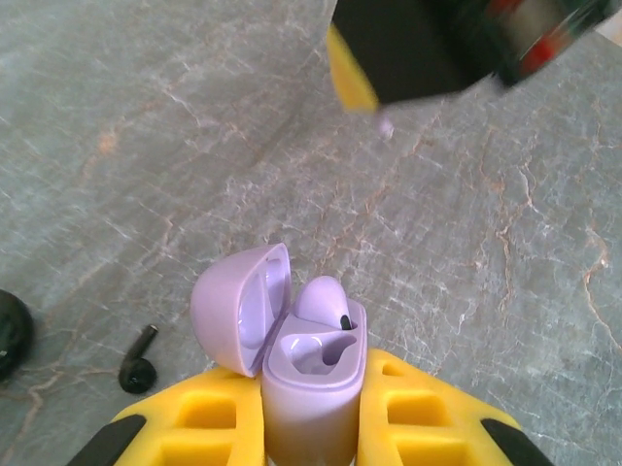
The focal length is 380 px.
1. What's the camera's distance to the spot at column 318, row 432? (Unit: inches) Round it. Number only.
3
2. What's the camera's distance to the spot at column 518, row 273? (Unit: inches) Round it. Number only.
10
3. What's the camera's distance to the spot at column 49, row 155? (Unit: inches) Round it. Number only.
9
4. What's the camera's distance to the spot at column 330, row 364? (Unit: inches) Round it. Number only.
3
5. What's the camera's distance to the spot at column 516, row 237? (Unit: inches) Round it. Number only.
11
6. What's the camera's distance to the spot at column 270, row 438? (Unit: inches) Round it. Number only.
3
